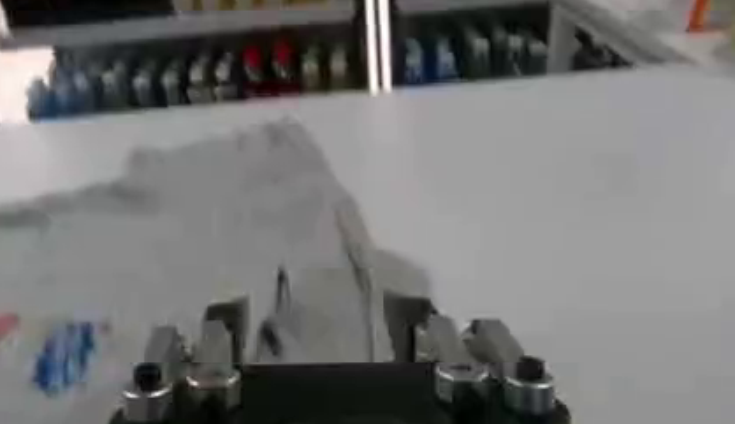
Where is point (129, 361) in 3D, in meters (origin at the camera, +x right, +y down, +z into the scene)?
(-0.142, 0.089, 0.337)

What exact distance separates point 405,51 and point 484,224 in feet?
3.557

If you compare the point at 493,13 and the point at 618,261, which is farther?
the point at 493,13

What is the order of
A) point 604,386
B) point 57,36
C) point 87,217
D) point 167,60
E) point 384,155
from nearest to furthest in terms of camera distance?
point 604,386 → point 87,217 → point 384,155 → point 57,36 → point 167,60

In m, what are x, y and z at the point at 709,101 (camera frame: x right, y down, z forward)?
(0.341, -0.112, 0.618)

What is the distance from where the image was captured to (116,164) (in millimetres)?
556

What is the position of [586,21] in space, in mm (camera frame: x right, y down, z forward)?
(378, -332, 1046)

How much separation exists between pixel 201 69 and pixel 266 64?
17.2 centimetres

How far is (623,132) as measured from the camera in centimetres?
56.5

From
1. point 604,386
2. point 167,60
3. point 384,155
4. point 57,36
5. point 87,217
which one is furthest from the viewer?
point 167,60

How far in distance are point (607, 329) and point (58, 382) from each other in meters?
0.319

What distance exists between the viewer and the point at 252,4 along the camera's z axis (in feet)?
4.350

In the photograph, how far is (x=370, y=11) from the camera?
1.237 metres

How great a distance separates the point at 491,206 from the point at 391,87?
0.914m

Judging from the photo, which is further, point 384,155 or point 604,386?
point 384,155

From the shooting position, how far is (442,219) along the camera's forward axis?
1.490 feet

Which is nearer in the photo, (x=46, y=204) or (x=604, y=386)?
(x=604, y=386)

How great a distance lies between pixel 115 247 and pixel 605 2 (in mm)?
848

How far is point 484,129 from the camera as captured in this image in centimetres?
58.6

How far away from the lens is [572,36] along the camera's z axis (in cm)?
120.5

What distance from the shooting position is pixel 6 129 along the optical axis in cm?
65.1

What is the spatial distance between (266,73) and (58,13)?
52.7 cm

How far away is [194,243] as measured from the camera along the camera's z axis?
1.445 feet
